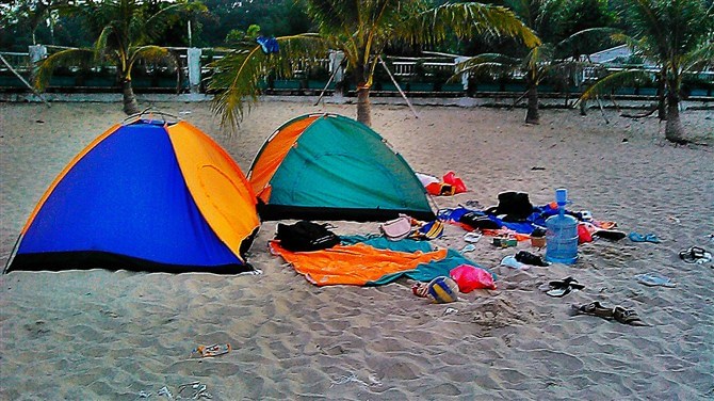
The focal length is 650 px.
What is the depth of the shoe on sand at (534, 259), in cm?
566.4
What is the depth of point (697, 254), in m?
5.766
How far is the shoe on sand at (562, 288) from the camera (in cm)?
503.5
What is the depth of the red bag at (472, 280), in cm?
506.6
